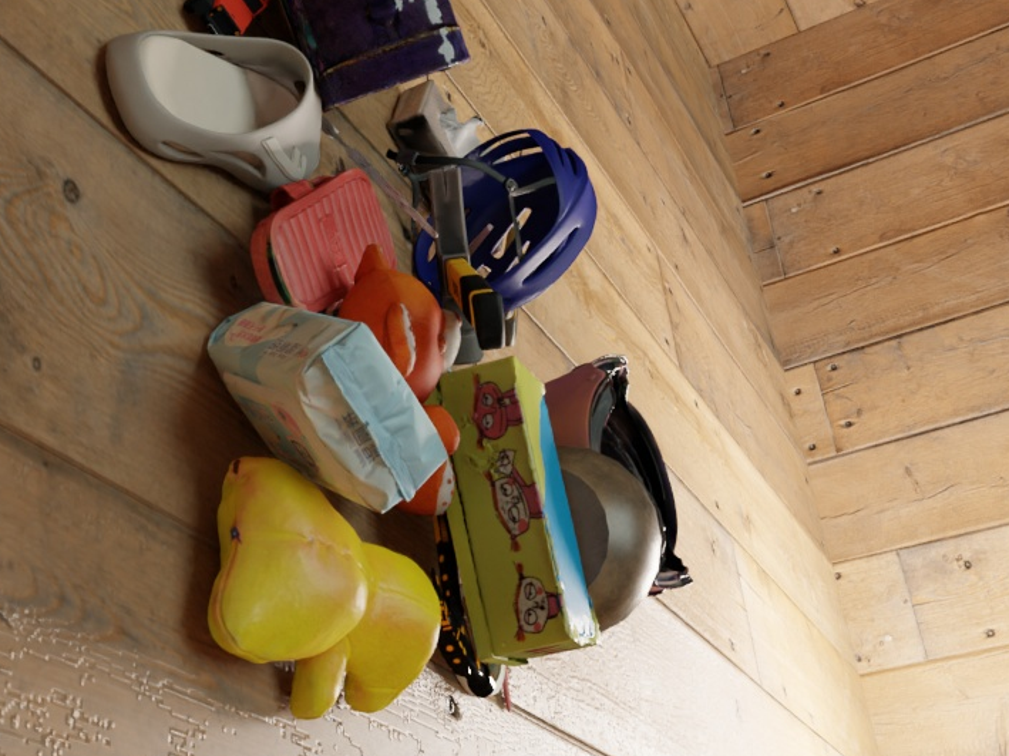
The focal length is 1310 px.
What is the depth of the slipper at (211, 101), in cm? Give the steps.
Edges: (115, 110), (322, 110)
Real size across the line of sight: about 15.2 cm
Size in the image = 322 - 115 = 207 px
Distance = focal length * real size / size in the image = 1310 * 15.2 / 207 = 96.2 cm
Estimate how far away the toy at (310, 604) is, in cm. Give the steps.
Edges: (217, 503), (426, 665)
Real size across the line of sight: about 16.8 cm
Size in the image = sqrt((426 - 217)^2 + (665 - 503)^2) = 264 px
Distance = focal length * real size / size in the image = 1310 * 16.8 / 264 = 83.4 cm
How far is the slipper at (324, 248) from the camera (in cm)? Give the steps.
Edges: (250, 248), (395, 248)
Real size across the line of sight: about 11.0 cm
Size in the image = 395 - 250 = 145 px
Distance = focal length * real size / size in the image = 1310 * 11.0 / 145 = 99.4 cm
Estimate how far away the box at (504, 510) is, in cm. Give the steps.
Edges: (473, 365), (539, 658)
Real size across the line of sight: about 23.1 cm
Size in the image = sqrt((539 - 473)^2 + (658 - 365)^2) = 300 px
Distance = focal length * real size / size in the image = 1310 * 23.1 / 300 = 100.9 cm
